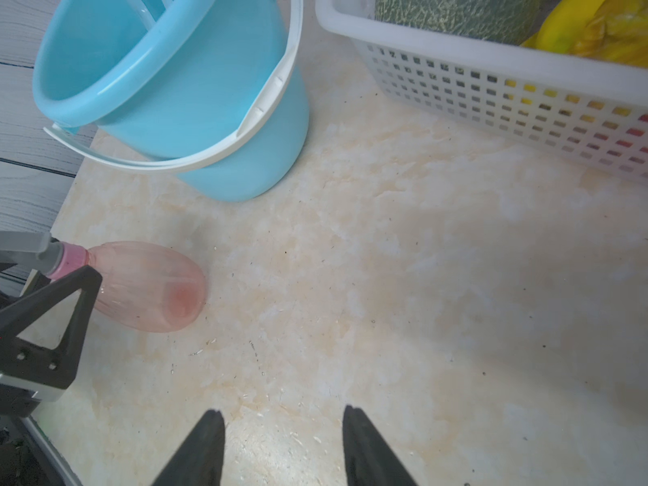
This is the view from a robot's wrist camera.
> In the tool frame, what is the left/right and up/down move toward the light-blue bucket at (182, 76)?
2.5 in to the left, then 4.2 in up
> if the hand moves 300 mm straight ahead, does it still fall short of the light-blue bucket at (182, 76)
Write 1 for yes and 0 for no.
0
